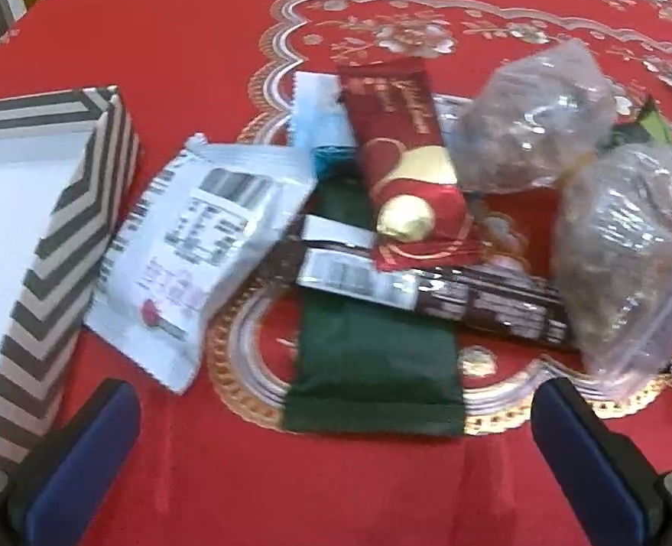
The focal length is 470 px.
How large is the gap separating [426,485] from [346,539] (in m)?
0.03

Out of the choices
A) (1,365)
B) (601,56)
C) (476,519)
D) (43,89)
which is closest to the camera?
(1,365)

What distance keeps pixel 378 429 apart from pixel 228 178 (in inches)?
3.62

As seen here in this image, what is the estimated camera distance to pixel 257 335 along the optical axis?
0.15 m

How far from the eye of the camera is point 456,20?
0.863ft

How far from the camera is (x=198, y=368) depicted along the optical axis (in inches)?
5.46

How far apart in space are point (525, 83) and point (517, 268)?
2.58 inches

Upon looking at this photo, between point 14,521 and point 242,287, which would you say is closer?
point 14,521

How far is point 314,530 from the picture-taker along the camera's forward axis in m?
0.12

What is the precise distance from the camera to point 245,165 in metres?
0.15

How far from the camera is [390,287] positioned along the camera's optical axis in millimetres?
134

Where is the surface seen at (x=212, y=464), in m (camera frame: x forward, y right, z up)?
(0.124, -0.035, -0.055)

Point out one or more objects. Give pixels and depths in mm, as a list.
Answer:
- dark green packet [371, 368]: 133 mm
- red packet [403, 164]: 141 mm
- white packet [202, 248]: 138 mm
- dark chocolate bar [439, 293]: 135 mm

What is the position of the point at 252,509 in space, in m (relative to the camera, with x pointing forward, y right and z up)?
(0.118, -0.023, -0.066)

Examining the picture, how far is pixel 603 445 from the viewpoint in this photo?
0.08 metres

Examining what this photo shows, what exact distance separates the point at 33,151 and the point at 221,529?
172 millimetres

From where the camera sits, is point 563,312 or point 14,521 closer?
point 14,521

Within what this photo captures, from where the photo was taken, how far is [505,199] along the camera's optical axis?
0.18 meters
